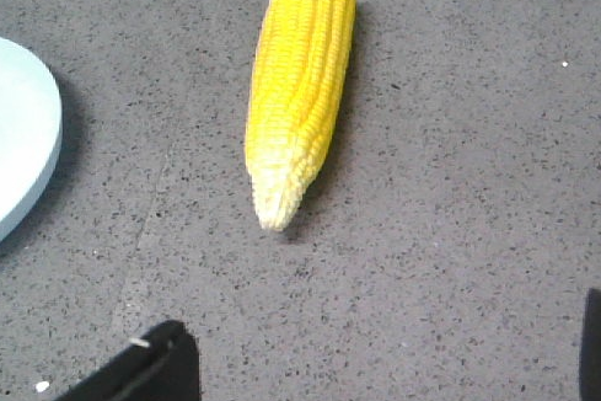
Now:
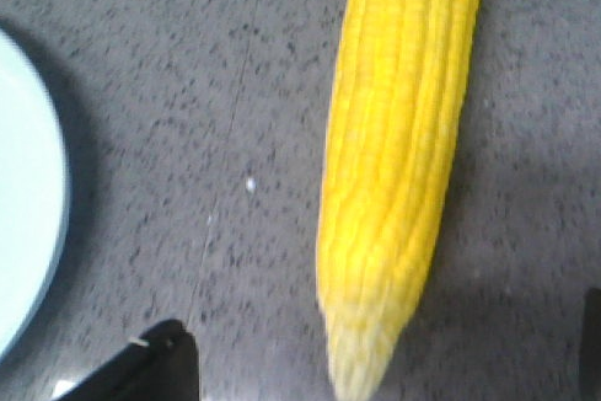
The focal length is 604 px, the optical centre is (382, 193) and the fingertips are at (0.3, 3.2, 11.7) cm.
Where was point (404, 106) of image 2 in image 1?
[302, 42]
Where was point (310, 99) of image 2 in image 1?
[243, 84]
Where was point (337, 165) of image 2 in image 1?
[257, 81]
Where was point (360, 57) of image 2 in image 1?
[273, 23]
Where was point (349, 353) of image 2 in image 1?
[269, 187]
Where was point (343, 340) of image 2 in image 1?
[264, 178]
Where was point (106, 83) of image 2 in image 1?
[94, 84]
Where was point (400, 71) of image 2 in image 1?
[299, 27]
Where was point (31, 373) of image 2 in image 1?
[15, 261]
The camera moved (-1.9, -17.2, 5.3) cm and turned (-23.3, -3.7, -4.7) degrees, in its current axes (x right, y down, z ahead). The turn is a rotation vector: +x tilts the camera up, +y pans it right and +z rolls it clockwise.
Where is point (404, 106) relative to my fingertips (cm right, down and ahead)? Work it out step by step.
In image 1: (302, 42)
Lens distortion: small
Corrected for the turn = (302, 42) rotated by (23.3, 3.7, 4.7) degrees = (356, -272)
Disparity in y = -272 - 106 = -378 px
Pixels from centre = -272 - 193 = -465 px
Depth = (focal length * move down - pixels from centre * move ahead) / disparity = (604 * (-17.2) - (-465) * 5.3) / (-378) = (-10388.8 - (-2464.5)) / (-378) = -7924.3 / (-378) = 21.0 cm
Right of the camera = (x - centre x) * depth / focal length = (404 - 382) * 21.0 / 604 = 0.8 cm
Down from the camera = (y - centre y) * depth / focal length = (106 - 193) * 21.0 / 604 = -3.0 cm
Offset = (right, down, depth) - fingertips = (0.8, -3.0, 21.0) - (0.3, 3.2, 11.7) = (0.5, -6.2, 9.3) cm
Is that point where the fingertips would close? no
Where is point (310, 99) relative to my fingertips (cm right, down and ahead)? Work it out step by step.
In image 1: (243, 84)
Lens distortion: small
Corrected for the turn = (243, 84) rotated by (23.3, 3.7, 4.7) degrees = (285, -216)
Disparity in y = -216 - 99 = -315 px
Pixels from centre = -216 - 193 = -409 px
Depth = (focal length * move down - pixels from centre * move ahead) / disparity = (604 * (-17.2) - (-409) * 5.3) / (-315) = (-10388.8 - (-2167.7)) / (-315) = -8221.1 / (-315) = 26.1 cm
Right of the camera = (x - centre x) * depth / focal length = (310 - 382) * 26.1 / 604 = -3.1 cm
Down from the camera = (y - centre y) * depth / focal length = (99 - 193) * 26.1 / 604 = -4.1 cm
Offset = (right, down, depth) - fingertips = (-3.1, -4.1, 26.1) - (0.3, 3.2, 11.7) = (-3.4, -7.3, 14.4) cm
Is that point where the fingertips would close? no
